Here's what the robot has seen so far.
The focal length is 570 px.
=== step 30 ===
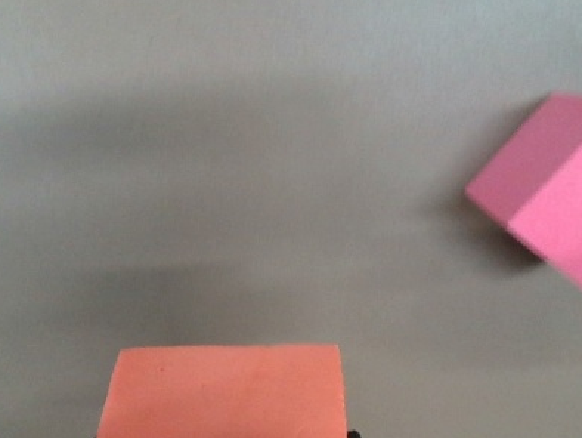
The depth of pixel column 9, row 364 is 313 mm.
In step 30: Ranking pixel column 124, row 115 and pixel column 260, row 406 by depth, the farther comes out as pixel column 124, row 115.
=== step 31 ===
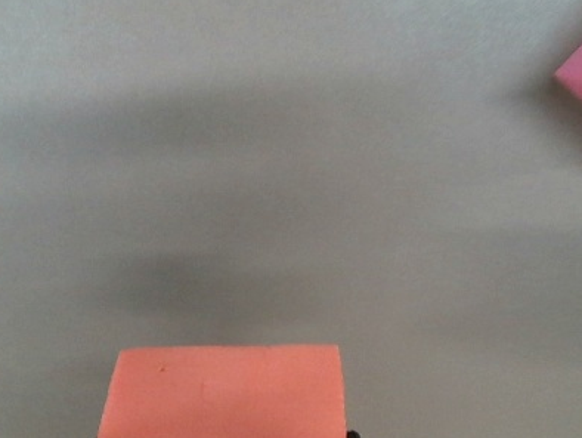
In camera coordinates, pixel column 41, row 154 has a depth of 315 mm.
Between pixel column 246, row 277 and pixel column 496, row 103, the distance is 159 mm.
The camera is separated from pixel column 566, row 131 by 281 mm.
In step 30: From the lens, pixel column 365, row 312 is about 301 mm away.
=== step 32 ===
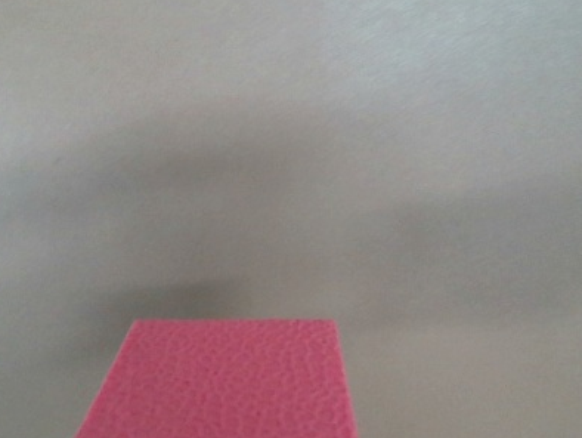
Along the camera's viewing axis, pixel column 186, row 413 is 123 mm out.
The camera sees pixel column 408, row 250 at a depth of 280 mm.
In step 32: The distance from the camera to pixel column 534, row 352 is 292 mm.
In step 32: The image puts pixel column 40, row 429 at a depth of 309 mm.
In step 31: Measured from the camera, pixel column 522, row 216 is 296 mm away.
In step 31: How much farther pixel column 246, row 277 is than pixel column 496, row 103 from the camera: 43 mm.
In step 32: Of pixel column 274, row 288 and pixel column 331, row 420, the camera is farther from pixel column 274, row 288.
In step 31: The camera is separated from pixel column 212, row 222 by 316 mm.
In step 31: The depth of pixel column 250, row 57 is 287 mm.
